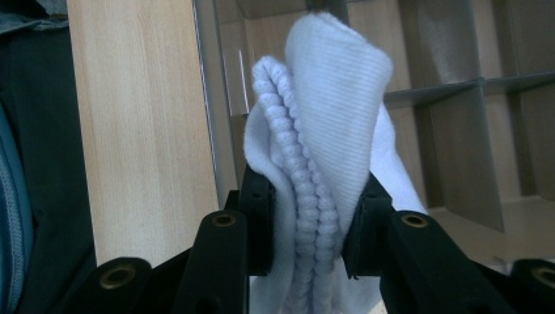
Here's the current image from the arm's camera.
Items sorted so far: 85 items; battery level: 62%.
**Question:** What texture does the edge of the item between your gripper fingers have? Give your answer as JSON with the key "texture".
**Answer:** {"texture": "ribbed and bumpy"}

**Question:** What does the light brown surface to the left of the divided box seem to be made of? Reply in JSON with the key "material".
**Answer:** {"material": "wood"}

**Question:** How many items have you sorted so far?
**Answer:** I have sorted 85 items so far.

**Question:** What's the difference between how far the spot at column 45, row 29 is and how far the spot at column 156, row 113 is from the camera? Use a full sentence.
**Answer:** Seen from the camera, the spot at column 45, row 29 lies further off than the spot at column 156, row 113 by about 8.9 cm.

**Question:** Need depth of the spot at column 312, row 251 from the camera. Use a full sentence.
**Answer:** The range from the camera to the spot at column 312, row 251 is 8.4 cm.

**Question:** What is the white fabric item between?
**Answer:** Your two black gripper fingers

**Question:** I'd like the distance from the camera to the spot at column 441, row 93. Use a full sentence.
**Answer:** The camera sees the spot at column 441, row 93 at a depth of 14.9 cm.

